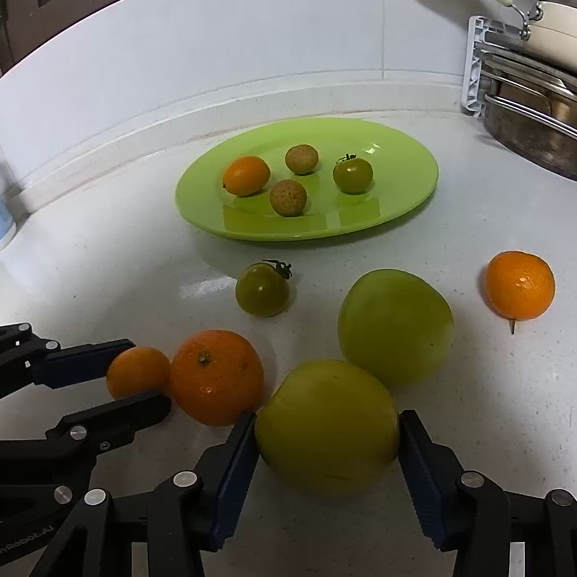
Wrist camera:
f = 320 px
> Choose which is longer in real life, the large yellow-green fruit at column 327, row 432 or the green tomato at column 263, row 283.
the large yellow-green fruit
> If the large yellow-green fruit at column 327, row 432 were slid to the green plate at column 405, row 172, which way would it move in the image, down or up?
up
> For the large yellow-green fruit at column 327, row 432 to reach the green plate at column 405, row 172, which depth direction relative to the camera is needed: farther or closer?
farther
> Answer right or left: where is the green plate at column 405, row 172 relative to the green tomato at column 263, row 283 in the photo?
right
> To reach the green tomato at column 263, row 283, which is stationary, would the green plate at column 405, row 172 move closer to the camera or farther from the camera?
closer
